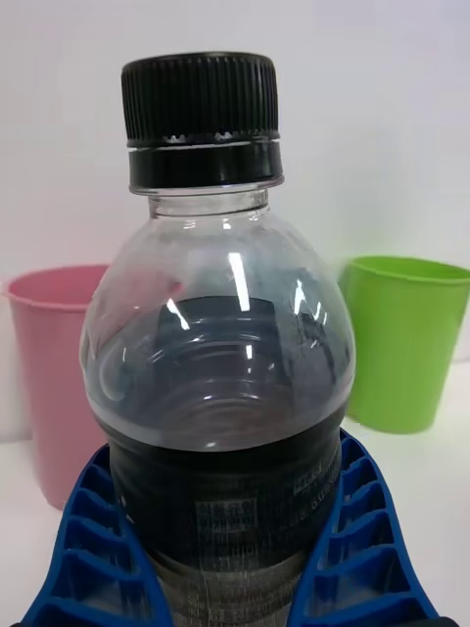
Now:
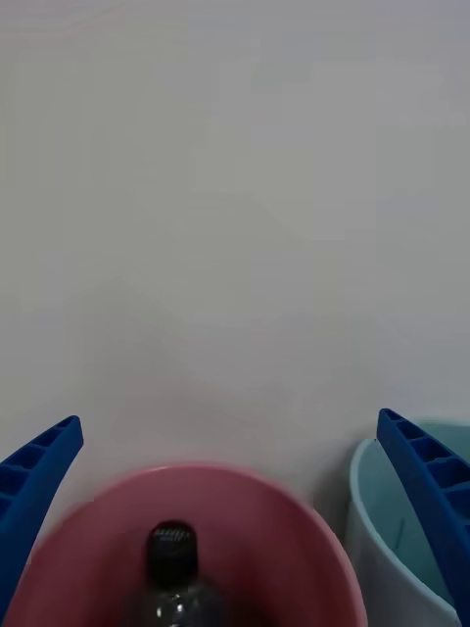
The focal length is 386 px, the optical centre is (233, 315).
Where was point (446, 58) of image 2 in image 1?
[234, 47]
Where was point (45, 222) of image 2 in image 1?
[27, 112]
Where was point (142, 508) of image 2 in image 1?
[80, 287]
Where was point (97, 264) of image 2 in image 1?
[56, 137]
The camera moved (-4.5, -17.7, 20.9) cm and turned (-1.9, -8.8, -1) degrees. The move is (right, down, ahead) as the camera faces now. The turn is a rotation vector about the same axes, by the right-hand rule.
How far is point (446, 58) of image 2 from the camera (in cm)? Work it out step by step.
Same point in image 1: (234, 47)
Lens distortion: small
Corrected for the turn = (234, 47) rotated by (1.9, 8.8, 1) degrees = (300, 24)
Shift in x = 300 − 446 = -146 px
Pixels from centre = 300 − 233 = 67 px
Depth = (focal length × move right − pixels from centre × move ahead) / shift = (386 × (-4.5) − 67 × 20.9) / (-146) = (-1737 − 1400.3) / (-146) = -3137.3 / (-146) = 21.5 cm
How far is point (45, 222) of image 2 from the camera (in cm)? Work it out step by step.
Same point in image 1: (27, 112)
Lens distortion: small
Corrected for the turn = (27, 112) rotated by (1.9, 8.8, 1) degrees = (98, 106)
Shift in y = 106 − 222 = -116 px
Pixels from centre = 106 − 315 = -209 px
Depth = (focal length × move down − pixels from centre × move ahead) / shift = (386 × (-17.7) − (-209) × 20.9) / (-116) = (-6832.2 − (-4368.1)) / (-116) = -2464.1 / (-116) = 21.2 cm
